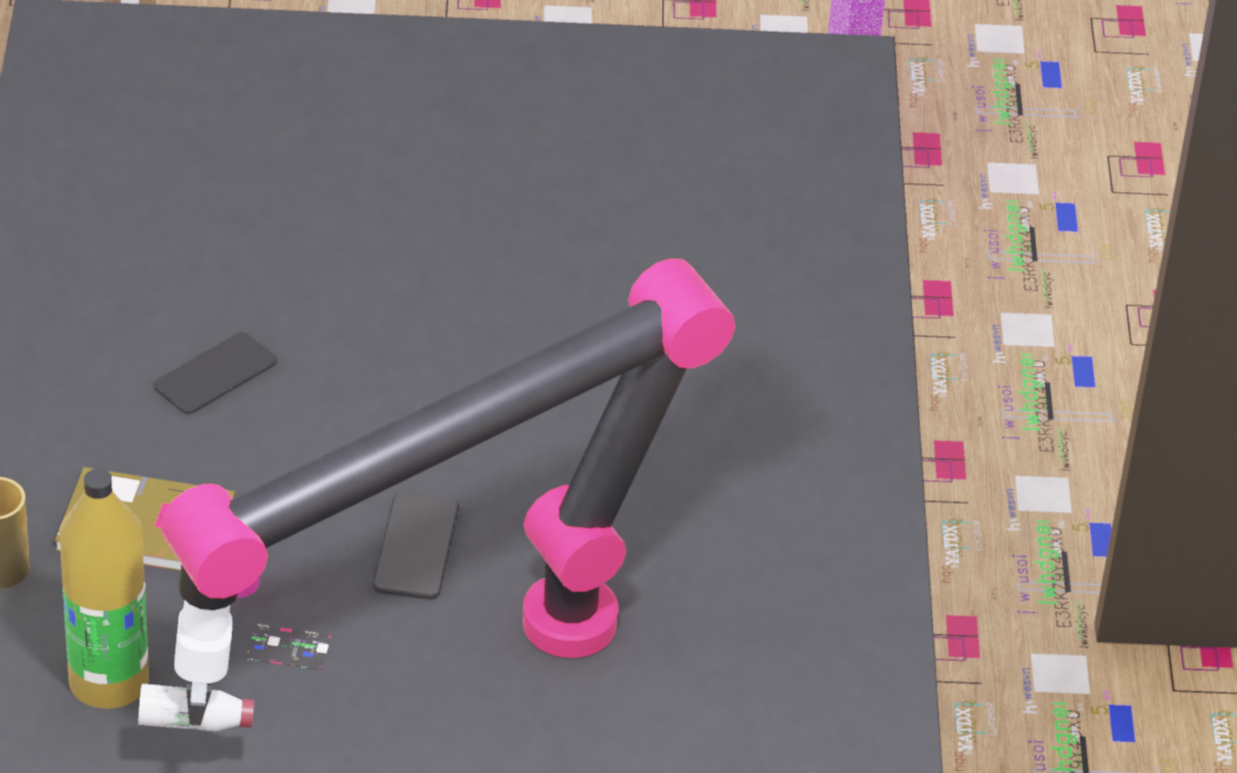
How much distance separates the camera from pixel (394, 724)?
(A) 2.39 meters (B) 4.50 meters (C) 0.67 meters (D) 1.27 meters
(B) 4.50 meters

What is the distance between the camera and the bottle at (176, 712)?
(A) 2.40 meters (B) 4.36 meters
(B) 4.36 meters

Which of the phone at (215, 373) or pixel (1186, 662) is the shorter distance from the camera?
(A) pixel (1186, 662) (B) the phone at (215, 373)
(B) the phone at (215, 373)

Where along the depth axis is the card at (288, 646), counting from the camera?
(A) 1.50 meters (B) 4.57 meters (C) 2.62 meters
(B) 4.57 meters

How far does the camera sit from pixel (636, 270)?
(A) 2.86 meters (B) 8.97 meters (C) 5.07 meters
(C) 5.07 meters

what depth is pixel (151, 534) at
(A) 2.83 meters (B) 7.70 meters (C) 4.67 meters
(C) 4.67 meters

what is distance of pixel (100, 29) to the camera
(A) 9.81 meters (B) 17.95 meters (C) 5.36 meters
(C) 5.36 meters

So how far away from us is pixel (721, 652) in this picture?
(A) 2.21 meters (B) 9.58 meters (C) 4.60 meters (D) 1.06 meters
(C) 4.60 meters

